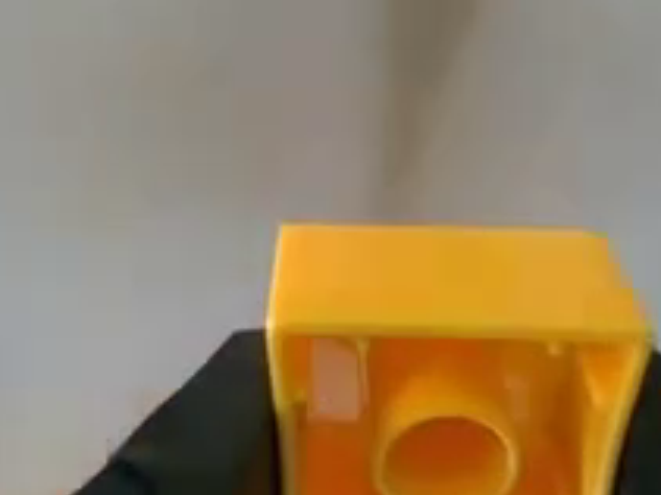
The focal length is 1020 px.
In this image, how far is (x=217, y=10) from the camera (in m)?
0.15

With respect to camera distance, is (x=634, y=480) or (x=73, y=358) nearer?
(x=634, y=480)

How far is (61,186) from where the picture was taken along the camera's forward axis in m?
0.16

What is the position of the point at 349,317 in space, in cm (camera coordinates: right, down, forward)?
(0.2, 0.6, 8.8)

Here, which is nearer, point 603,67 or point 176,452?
point 176,452

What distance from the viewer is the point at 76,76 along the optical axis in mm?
154

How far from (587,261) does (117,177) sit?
8.4 cm

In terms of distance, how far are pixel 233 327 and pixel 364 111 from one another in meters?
0.04

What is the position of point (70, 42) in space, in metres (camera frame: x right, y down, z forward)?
(-0.039, -0.031, 0.152)

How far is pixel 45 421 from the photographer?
171mm

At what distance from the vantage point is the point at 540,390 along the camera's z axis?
94 mm

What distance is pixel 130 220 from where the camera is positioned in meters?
0.16

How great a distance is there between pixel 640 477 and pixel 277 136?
0.295 ft

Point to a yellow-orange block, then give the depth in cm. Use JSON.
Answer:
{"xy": [449, 458], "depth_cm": 9.4}

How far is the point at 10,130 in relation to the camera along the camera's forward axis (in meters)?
0.16

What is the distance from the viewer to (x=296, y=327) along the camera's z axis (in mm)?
88

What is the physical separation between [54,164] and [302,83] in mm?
41
